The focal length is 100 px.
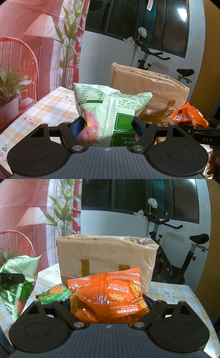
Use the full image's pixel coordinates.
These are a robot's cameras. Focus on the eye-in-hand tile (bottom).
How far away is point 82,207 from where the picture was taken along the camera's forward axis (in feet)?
3.767

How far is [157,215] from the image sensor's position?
1.465 metres

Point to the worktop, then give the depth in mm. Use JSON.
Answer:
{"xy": [172, 289], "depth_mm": 433}

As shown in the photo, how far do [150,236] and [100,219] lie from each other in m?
0.885

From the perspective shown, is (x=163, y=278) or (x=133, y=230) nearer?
(x=163, y=278)

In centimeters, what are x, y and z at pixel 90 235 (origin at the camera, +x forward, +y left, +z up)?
(123.8, 22.9, 43.7)

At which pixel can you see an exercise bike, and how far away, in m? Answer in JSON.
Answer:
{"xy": [187, 260], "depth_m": 0.837}

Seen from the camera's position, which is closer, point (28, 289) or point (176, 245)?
point (28, 289)

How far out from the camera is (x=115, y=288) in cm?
9.9

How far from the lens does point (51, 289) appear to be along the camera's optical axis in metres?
0.293

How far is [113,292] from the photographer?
95mm

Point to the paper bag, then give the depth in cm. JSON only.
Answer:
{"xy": [107, 253], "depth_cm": 25.3}

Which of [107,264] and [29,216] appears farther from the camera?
[29,216]

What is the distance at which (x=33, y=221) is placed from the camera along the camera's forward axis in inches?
18.05

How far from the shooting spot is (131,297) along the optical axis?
0.095 metres

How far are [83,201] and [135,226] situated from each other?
889 mm

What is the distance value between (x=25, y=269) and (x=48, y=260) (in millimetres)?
593

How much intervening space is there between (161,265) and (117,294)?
4.362 feet

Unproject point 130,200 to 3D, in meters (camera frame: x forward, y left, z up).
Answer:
(1.449, -0.381, 1.183)

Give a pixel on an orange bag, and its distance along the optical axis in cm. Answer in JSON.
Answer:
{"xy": [107, 294], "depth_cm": 9.3}

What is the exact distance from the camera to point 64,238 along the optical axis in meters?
0.283
